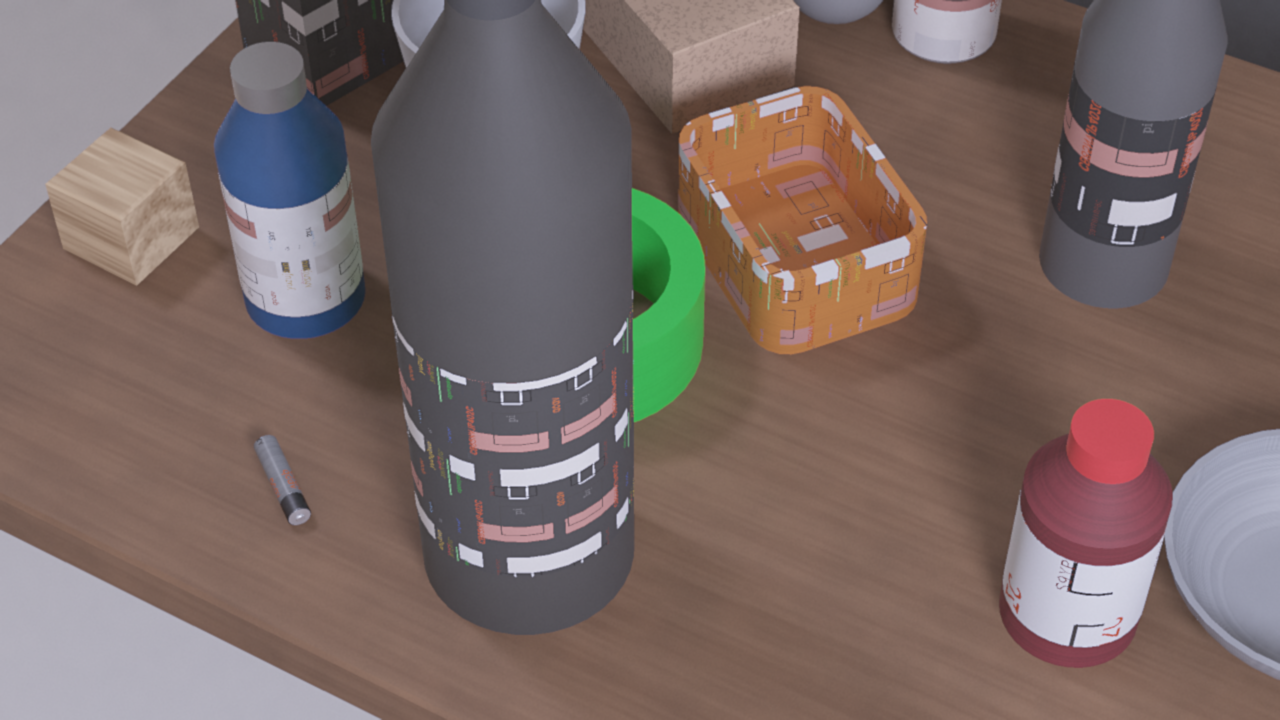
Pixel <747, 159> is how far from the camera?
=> The image puts pixel <747, 159> at a depth of 105.8 centimeters.
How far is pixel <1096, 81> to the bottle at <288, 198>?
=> Measured in 3D, the distance from pixel <1096, 81> to the bottle at <288, 198> is 34.2 centimeters.
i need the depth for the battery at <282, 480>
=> The battery at <282, 480> lies at roughly 93.9 centimeters from the camera.
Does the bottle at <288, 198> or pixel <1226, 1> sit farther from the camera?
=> Checking the bottle at <288, 198> against pixel <1226, 1>, the farther from the camera turns out to be pixel <1226, 1>.
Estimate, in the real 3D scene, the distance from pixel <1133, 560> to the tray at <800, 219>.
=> The segment joining pixel <1133, 560> and the tray at <800, 219> has a length of 27.8 centimeters.
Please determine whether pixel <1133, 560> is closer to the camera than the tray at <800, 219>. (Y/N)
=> Y
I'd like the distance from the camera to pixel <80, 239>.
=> The camera sees pixel <80, 239> at a depth of 102.7 centimeters.
